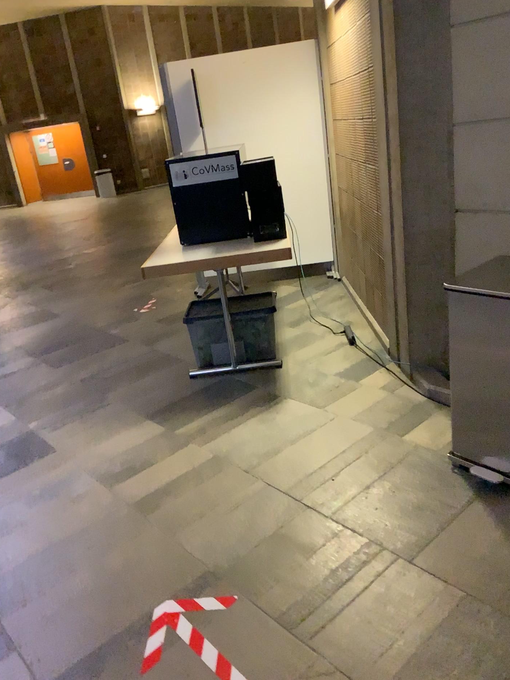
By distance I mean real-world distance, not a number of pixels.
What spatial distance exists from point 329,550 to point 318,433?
775 millimetres

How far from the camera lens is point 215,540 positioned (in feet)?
6.93

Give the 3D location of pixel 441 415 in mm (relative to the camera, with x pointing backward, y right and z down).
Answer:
(-2698, 869, 350)

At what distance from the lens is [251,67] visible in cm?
467

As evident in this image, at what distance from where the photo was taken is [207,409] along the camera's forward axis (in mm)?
3086

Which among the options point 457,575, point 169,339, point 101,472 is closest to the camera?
point 457,575

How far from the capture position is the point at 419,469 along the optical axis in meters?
2.34

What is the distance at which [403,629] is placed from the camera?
1653 mm

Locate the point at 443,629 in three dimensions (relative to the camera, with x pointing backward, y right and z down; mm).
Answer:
(-1636, 531, 815)

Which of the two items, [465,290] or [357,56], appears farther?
[357,56]

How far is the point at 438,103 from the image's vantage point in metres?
2.58

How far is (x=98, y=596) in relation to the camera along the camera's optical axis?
1.93m

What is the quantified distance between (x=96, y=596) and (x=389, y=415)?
5.01ft

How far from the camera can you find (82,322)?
4.84 m

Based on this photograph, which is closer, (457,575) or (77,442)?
(457,575)

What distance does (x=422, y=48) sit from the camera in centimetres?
251

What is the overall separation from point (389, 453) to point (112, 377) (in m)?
1.95

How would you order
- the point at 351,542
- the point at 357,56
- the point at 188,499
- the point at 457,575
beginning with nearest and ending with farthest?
1. the point at 457,575
2. the point at 351,542
3. the point at 188,499
4. the point at 357,56

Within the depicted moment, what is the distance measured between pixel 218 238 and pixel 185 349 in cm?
86

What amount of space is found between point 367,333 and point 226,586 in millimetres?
2245

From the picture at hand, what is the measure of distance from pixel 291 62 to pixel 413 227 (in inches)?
100.0

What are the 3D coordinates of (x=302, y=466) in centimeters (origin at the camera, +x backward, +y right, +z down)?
(-247, 20, 54)

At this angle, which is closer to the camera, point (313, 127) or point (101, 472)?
point (101, 472)
